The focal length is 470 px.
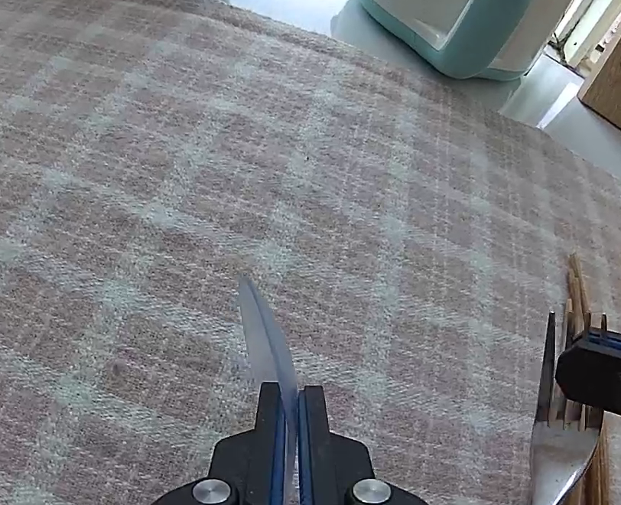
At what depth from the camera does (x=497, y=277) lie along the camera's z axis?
22.0 centimetres

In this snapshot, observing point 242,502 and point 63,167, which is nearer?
point 242,502

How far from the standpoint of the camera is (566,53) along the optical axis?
17.86 inches

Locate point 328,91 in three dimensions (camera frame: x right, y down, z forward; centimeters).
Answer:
(1.1, -9.3, 26.2)

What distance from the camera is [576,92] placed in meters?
0.42

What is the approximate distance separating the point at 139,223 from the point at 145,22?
0.513ft

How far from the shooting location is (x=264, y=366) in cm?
14.9

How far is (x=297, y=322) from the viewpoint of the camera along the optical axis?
17.5 cm

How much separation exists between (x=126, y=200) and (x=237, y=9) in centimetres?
18.2

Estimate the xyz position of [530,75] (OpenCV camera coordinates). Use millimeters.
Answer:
(209, -169, 390)

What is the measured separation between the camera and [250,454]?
8.9 cm

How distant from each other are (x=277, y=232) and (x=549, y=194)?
0.620 ft

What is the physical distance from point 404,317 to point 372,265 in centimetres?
2.6

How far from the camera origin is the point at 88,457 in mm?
126

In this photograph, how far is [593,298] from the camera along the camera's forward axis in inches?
9.33

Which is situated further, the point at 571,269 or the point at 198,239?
the point at 571,269

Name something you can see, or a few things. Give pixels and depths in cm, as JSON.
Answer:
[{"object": "pink checked cloth", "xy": [57, 225], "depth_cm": 16.6}]

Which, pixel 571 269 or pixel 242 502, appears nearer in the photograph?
pixel 242 502
